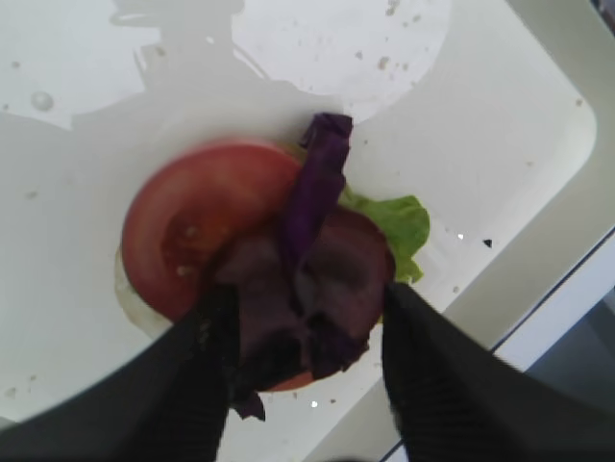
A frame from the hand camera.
In this image, the round red tomato slice seen at (223, 190) sits on the gripper's left.
Along where the gripper points, the separation between its tips and the round red tomato slice seen at (223, 190) is 21 mm.
